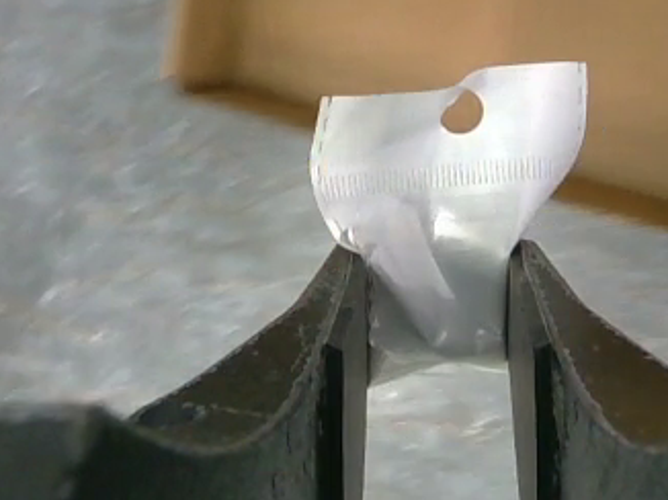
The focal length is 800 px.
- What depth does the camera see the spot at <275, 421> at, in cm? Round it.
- Roughly 7 centimeters.
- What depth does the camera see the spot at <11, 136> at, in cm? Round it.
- Roughly 39 centimeters.
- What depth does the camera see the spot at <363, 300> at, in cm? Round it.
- Roughly 13 centimeters.
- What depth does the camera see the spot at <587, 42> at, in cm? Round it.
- Roughly 26 centimeters.
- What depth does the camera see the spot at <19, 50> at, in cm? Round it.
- Roughly 38 centimeters.
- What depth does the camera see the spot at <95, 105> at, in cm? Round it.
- Roughly 36 centimeters.
